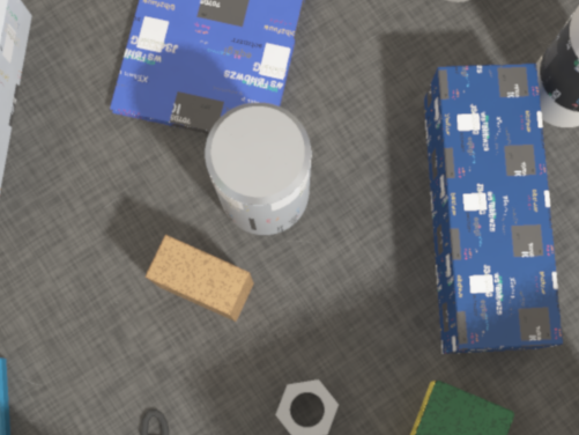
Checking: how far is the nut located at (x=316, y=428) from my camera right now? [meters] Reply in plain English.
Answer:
Maybe 0.641 m.
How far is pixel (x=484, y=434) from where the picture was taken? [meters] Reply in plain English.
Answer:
That's 0.632 m.
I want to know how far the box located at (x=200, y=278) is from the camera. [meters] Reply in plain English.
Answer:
About 0.613 m from the camera.
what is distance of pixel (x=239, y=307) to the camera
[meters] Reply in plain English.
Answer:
Approximately 0.654 m.
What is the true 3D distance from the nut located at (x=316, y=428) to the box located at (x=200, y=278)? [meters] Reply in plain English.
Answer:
Roughly 0.135 m.
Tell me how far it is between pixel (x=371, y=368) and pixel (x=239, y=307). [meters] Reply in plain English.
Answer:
approx 0.106 m
